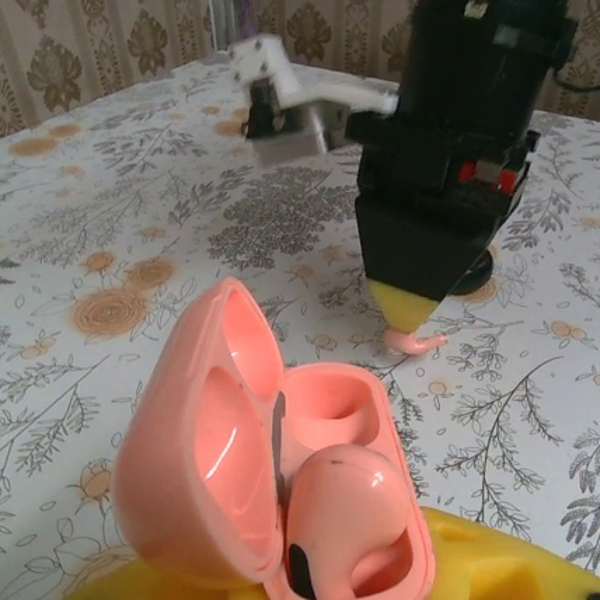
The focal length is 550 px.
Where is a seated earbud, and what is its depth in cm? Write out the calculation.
Location: (348, 505)
Edge pixels: (286, 522), (408, 522)
Size in pixels = 408 − 286 = 122 px
Real size ≈ 1.5 cm
Distance = focal length × real size ÷ size in pixels = 550 × 1.5 ÷ 122 = 6.8 cm
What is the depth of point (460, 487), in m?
0.241
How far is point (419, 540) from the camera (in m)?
0.067
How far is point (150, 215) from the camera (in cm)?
40.6
